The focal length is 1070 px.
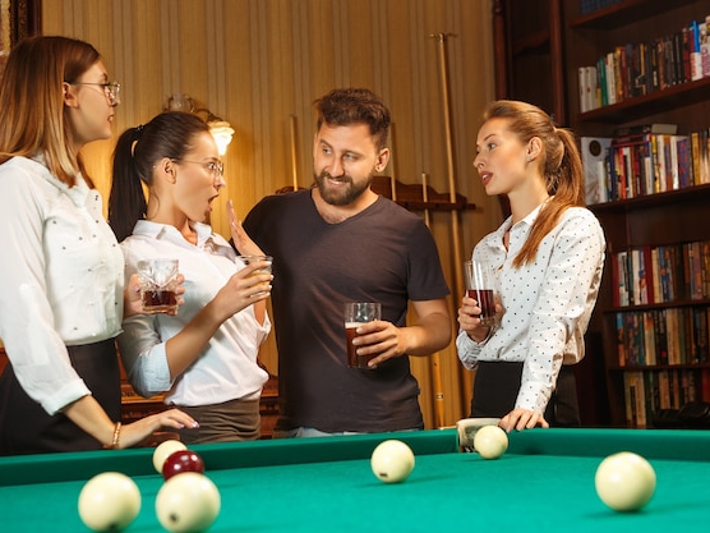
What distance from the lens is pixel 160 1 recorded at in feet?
18.0

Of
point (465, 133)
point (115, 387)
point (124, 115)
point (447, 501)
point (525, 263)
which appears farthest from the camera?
point (465, 133)

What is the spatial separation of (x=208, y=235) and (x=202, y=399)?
52cm

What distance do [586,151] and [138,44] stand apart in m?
2.33

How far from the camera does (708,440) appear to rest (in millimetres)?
2080

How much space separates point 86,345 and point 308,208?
1149mm

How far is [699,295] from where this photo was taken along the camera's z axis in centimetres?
510

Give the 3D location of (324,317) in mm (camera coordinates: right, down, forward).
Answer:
(-93, 158, 3321)

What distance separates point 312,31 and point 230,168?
3.11ft

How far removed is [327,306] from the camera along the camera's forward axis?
3333 millimetres

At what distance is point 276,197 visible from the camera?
3568 millimetres

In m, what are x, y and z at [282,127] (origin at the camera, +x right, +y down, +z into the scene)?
(-0.38, -0.74, 5.70)

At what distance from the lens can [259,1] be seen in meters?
5.75

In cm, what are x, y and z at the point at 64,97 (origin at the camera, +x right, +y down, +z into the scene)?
(-69, -40, 256)

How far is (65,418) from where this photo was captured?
2.39m

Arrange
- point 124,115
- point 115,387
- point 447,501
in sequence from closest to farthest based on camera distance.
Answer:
point 447,501 → point 115,387 → point 124,115

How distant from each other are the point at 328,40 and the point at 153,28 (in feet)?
3.26

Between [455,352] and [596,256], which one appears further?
[455,352]

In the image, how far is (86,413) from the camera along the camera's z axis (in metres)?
2.34

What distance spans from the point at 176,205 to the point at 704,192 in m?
3.02

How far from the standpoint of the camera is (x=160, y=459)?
210 centimetres

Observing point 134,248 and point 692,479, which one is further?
point 134,248
